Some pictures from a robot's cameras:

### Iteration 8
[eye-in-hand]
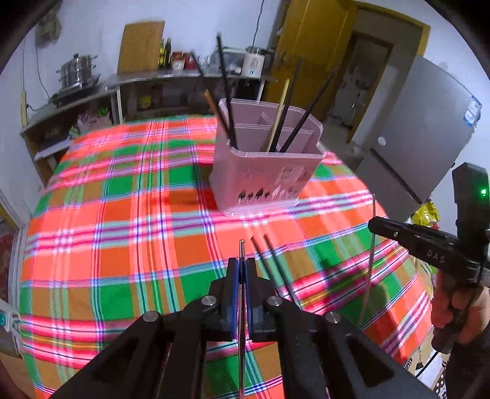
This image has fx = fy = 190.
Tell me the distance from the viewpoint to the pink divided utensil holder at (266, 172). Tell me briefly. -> 23.8 cm or so.
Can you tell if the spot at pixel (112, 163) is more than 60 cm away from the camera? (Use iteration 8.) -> No

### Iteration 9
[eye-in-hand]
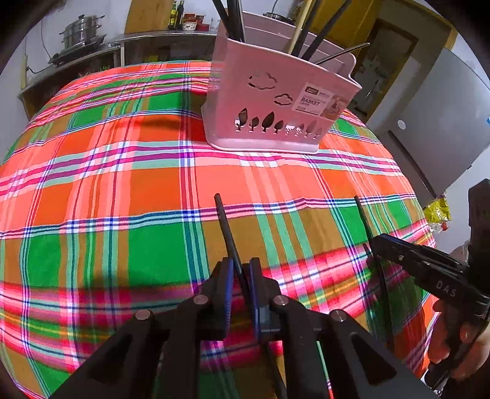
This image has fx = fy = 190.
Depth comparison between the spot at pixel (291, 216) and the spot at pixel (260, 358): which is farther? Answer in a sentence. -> I think the spot at pixel (291, 216).

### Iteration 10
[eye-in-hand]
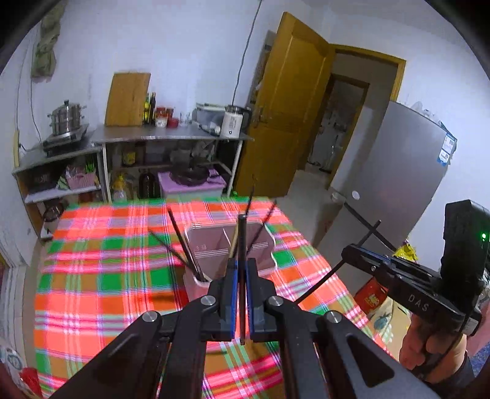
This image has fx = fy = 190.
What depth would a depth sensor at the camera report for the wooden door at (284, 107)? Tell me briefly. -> 149.9 cm, roughly.
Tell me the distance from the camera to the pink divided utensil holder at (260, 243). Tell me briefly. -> 35.6 cm or so.
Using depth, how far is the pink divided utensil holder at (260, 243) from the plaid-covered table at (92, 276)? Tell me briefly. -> Roughly 36.7 cm.
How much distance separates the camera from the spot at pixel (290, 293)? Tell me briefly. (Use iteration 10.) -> Close to 40.1 cm.

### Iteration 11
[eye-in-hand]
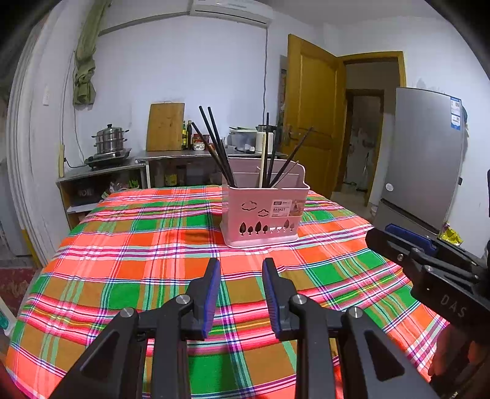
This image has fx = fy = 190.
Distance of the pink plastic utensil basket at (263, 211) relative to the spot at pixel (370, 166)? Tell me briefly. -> Somewhere around 420.1 cm.
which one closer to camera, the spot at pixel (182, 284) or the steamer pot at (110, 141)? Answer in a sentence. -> That would be the spot at pixel (182, 284).
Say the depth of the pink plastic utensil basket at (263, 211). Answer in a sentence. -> The camera is 31.5 cm from the pink plastic utensil basket at (263, 211).
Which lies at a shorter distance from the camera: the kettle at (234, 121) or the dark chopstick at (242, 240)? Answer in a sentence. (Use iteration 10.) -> The dark chopstick is in front.
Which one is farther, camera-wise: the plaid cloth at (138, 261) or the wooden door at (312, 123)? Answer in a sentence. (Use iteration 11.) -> The wooden door sits farther back.
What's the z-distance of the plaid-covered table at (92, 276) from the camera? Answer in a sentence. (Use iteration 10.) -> Its depth is about 28.6 cm.
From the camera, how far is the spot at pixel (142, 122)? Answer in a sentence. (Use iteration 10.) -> That's 121.2 cm.
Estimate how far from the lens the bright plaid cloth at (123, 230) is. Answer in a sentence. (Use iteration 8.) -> It's about 22.3 cm away.
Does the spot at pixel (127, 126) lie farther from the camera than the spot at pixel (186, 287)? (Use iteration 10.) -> Yes
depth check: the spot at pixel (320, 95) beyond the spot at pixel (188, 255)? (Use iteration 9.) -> Yes
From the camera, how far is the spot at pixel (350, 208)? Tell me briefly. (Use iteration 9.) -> 18.6 cm.
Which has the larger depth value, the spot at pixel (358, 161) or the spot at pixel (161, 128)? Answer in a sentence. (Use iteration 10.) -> The spot at pixel (358, 161) is the farther one.
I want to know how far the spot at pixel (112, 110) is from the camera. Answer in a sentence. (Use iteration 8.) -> It's 80.2 cm away.
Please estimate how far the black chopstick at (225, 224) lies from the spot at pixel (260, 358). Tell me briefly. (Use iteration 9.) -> ~10.2 cm
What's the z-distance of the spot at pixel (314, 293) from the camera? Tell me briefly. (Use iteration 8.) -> 22.7 cm, roughly.
